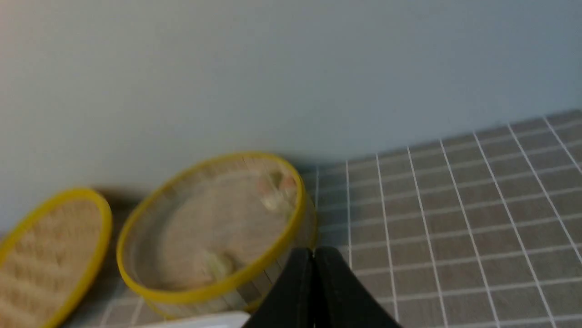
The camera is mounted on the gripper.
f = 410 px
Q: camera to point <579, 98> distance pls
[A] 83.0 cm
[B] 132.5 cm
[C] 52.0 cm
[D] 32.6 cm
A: [C] 52.0 cm
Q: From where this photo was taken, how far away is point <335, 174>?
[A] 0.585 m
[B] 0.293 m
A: [A] 0.585 m
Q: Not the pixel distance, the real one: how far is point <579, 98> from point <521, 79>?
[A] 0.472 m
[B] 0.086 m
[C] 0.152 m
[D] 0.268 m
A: [B] 0.086 m
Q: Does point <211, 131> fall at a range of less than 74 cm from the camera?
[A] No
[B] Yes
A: [B] Yes
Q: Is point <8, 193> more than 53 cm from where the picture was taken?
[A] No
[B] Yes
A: [B] Yes
